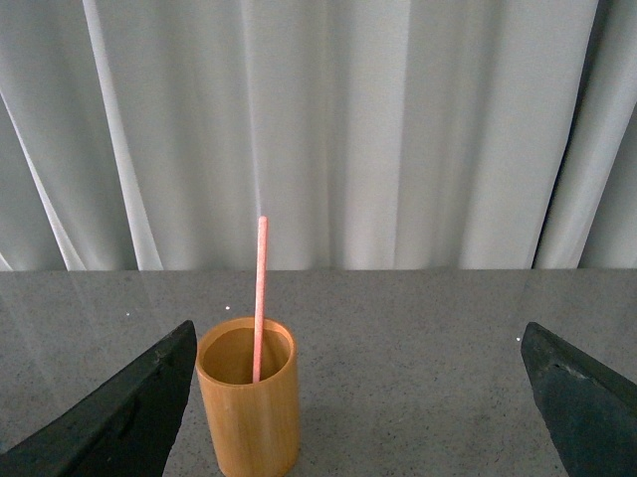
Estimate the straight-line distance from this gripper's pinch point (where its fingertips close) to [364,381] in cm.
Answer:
37.7

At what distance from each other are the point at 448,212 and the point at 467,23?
26.5 cm

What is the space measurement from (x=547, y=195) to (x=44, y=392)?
0.716 m

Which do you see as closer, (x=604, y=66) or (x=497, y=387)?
(x=497, y=387)

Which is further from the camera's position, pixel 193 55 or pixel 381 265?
pixel 381 265

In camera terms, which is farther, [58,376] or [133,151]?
[133,151]

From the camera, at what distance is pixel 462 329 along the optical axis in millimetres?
523

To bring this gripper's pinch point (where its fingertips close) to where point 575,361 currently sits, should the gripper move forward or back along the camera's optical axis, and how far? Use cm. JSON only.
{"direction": "back", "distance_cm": 1.9}

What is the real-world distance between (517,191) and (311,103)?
329mm

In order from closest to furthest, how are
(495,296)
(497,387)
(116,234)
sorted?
(497,387) < (495,296) < (116,234)

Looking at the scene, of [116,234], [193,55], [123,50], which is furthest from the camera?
[116,234]

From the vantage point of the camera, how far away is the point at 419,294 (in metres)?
0.590

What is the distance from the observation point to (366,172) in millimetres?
575

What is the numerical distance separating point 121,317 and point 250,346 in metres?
0.293

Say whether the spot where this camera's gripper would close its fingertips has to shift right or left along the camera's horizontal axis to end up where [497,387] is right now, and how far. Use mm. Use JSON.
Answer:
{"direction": "right", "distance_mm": 191}

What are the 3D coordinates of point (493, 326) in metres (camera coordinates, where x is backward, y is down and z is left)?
(-0.529, 0.111, -0.233)

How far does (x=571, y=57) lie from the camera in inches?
19.33

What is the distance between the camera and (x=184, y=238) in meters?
0.634

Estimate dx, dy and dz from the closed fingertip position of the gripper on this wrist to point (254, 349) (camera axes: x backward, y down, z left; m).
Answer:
(-0.243, 0.070, 0.064)

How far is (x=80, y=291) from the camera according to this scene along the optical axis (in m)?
0.608

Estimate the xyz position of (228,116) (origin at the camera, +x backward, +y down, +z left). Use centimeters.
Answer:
(-56.1, -18.0, 12.9)

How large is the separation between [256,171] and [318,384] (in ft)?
0.991

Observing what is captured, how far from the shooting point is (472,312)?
21.78 inches

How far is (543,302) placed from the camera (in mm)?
572

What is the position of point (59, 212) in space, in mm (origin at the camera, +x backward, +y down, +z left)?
(-593, -47, 392)

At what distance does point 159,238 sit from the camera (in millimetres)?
625

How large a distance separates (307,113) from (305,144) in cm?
4.3
